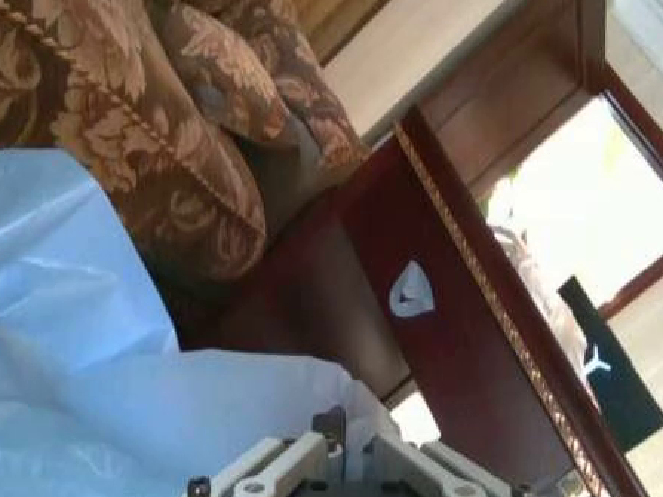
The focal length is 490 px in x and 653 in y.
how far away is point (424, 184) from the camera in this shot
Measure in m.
0.70
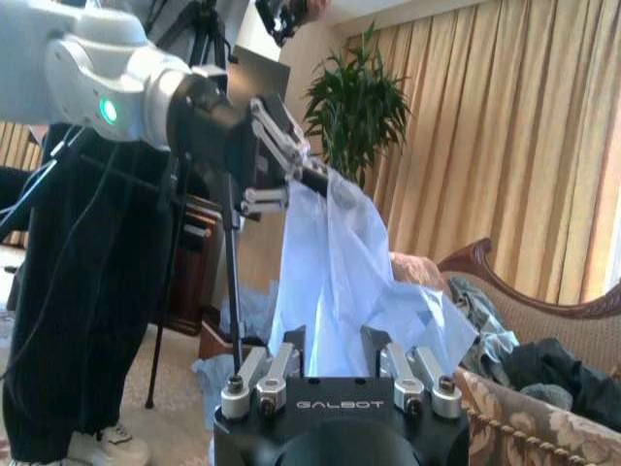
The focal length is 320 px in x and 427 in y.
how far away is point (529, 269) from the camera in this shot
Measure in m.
2.08
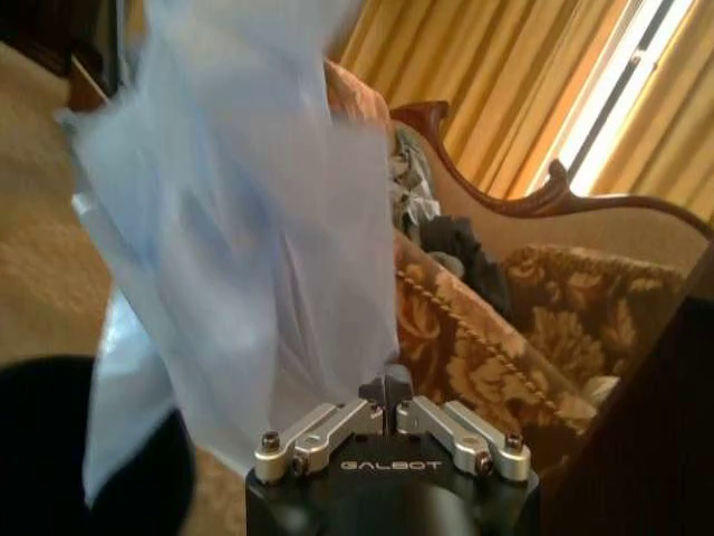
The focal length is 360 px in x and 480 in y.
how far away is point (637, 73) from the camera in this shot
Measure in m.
2.01
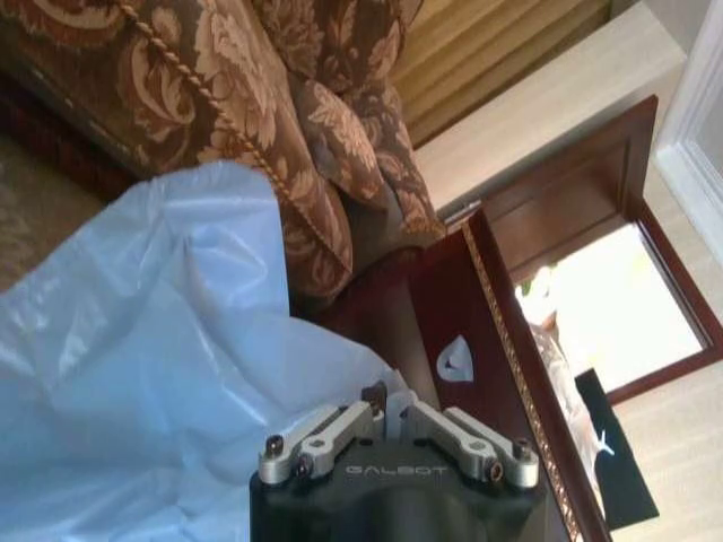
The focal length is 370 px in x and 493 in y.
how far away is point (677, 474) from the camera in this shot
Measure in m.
2.33
